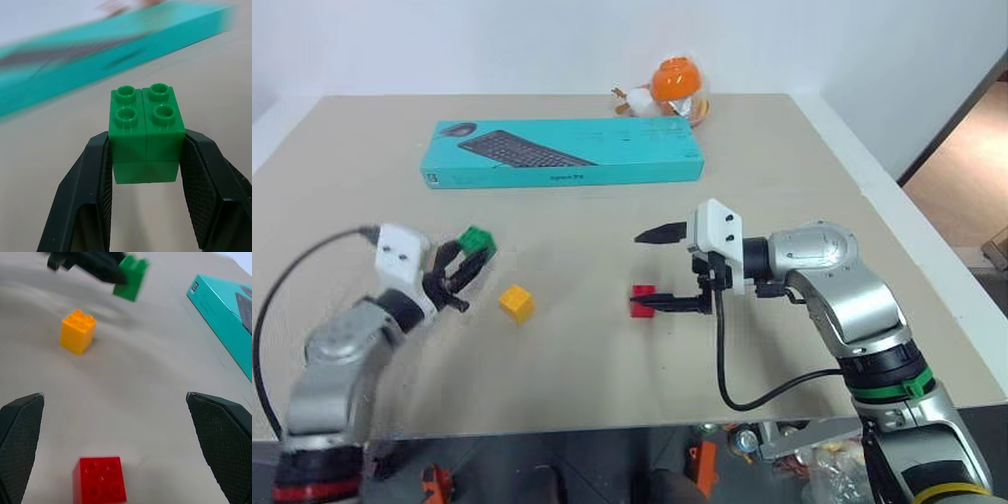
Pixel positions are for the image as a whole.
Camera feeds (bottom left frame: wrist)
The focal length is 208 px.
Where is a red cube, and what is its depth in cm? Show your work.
Location: (98, 480)
Edge pixels: (73, 481), (123, 479)
Size in pixels = √((123 − 73)² + (481 − 479)²) = 50 px
Actual size ≈ 3.5 cm
Depth = focal length × actual size / size in pixels = 208 × 3.5 / 50 = 14.6 cm
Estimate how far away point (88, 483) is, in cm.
13.2
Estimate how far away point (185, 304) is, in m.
0.431
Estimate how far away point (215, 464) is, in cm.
7.8
